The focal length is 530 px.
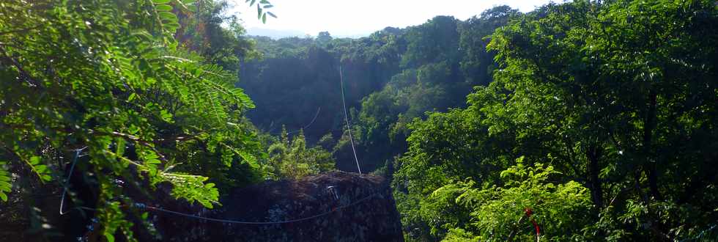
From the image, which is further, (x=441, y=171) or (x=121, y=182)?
(x=441, y=171)

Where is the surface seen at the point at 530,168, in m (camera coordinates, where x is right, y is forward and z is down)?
(2.14, 6.57, 0.59)

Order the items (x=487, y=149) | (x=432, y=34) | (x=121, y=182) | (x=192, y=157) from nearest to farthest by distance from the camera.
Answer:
(x=121, y=182)
(x=192, y=157)
(x=487, y=149)
(x=432, y=34)

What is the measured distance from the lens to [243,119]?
17.2 metres

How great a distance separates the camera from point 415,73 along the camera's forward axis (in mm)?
55938

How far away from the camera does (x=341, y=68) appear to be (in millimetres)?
66062

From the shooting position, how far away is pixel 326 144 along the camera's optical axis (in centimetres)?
4888

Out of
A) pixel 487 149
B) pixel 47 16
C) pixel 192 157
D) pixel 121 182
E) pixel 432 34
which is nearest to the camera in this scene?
pixel 47 16

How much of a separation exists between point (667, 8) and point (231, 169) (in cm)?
641

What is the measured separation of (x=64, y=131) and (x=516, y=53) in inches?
270

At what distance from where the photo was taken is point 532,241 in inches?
232

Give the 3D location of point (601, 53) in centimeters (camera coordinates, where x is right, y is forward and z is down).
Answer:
(326, 709, -91)

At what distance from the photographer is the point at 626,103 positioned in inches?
268

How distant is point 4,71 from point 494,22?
50.8 m

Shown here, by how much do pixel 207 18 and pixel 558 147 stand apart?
1121 cm

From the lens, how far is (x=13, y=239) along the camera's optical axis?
387cm

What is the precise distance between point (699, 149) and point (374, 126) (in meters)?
40.8

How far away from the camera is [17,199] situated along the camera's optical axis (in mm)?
3938

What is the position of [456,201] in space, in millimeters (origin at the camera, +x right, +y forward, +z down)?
(1207, 6492, 990)

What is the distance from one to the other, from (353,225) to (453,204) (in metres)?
3.34

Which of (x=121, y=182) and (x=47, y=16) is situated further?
(x=121, y=182)

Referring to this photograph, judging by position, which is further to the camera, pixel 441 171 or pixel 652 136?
pixel 441 171

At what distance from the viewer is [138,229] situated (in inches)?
189
